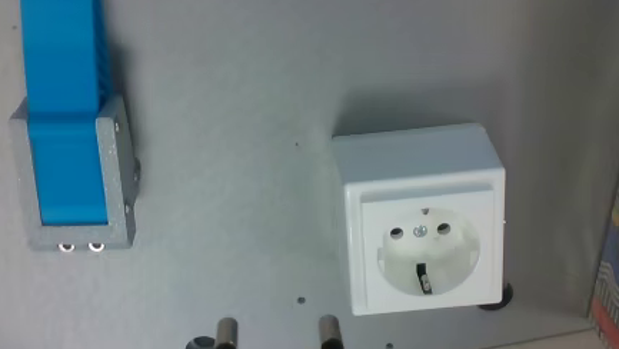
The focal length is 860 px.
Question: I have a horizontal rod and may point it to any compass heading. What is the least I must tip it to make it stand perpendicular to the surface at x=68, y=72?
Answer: 70 degrees.

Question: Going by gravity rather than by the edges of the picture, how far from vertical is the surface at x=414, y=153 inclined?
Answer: 3 degrees.

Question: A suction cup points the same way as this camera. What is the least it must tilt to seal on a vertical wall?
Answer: 64 degrees.

